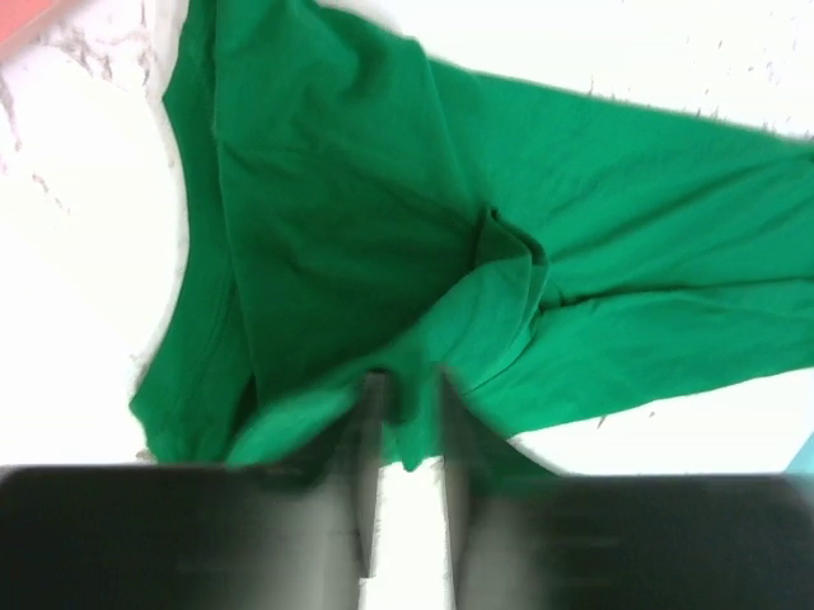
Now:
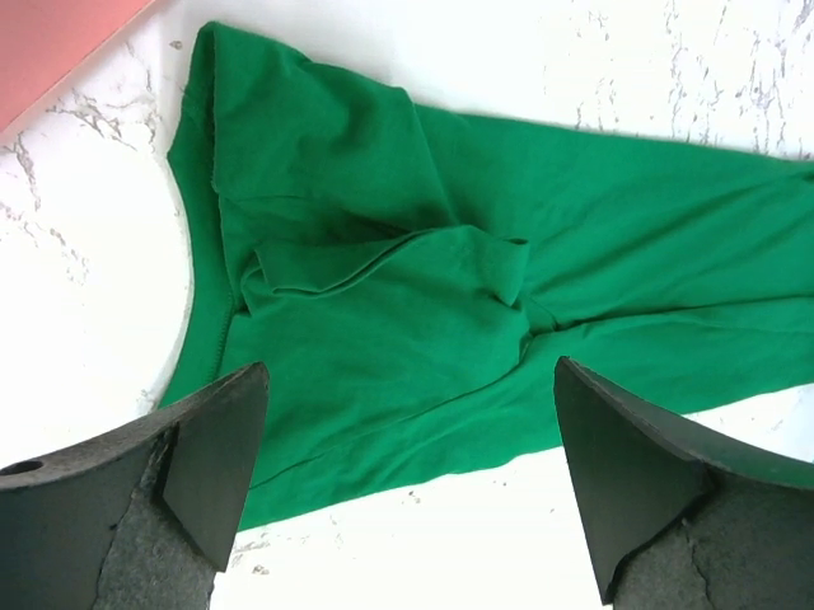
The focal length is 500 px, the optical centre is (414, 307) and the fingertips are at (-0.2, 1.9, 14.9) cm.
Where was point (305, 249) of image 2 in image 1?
[308, 205]
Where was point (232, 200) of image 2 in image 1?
[232, 147]
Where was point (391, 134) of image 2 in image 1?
[402, 86]
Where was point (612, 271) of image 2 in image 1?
[620, 245]
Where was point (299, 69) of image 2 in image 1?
[307, 10]
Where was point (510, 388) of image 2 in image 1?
[520, 367]
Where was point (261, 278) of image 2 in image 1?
[262, 236]
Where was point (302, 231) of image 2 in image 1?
[304, 185]
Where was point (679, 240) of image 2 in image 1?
[687, 217]
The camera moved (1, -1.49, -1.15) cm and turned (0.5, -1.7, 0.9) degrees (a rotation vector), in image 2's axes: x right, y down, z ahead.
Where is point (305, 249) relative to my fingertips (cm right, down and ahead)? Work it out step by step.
In image 1: (308, 205)
Lens distortion: small
With the camera's turn undone = (308, 205) rotated by (-0.5, 1.7, -0.9) degrees = (322, 212)
Parallax in y = 212 − 249 = -37 px
Pixels from centre = 212 − 307 = -95 px
Depth = (focal length × move down − pixels from centre × move ahead) / parallax = (500 × (-1.49) − (-95) × (-1.15)) / (-37) = (-745 − 109.25) / (-37) = -854.25 / (-37) = 23.1 cm
Right of the camera = (x − centre x) × depth / focal length = (305 − 414) × 23.1 / 500 = -5.0 cm
Down from the camera = (y − centre y) × depth / focal length = (249 − 307) × 23.1 / 500 = -2.7 cm
From the fingertips = (right, down, depth) − fingertips = (-5.0, -2.7, 23.1) − (-0.2, 1.9, 14.9) = (-4.8, -4.6, 8.2) cm
Between the fingers? no
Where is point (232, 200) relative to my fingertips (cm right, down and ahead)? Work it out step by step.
In image 1: (232, 147)
Lens distortion: small
With the camera's turn undone = (232, 147) rotated by (-0.5, 1.7, -0.9) degrees = (247, 156)
Parallax in y = 156 − 200 = -44 px
Pixels from centre = 156 − 307 = -151 px
Depth = (focal length × move down − pixels from centre × move ahead) / parallax = (500 × (-1.49) − (-151) × (-1.15)) / (-44) = (-745 − 173.65) / (-44) = -918.65 / (-44) = 20.9 cm
Right of the camera = (x − centre x) × depth / focal length = (232 − 414) × 20.9 / 500 = -7.6 cm
Down from the camera = (y − centre y) × depth / focal length = (200 − 307) × 20.9 / 500 = -4.5 cm
From the fingertips = (right, down, depth) − fingertips = (-7.6, -4.5, 20.9) − (-0.2, 1.9, 14.9) = (-7.4, -6.4, 6.0) cm
Between the fingers? no
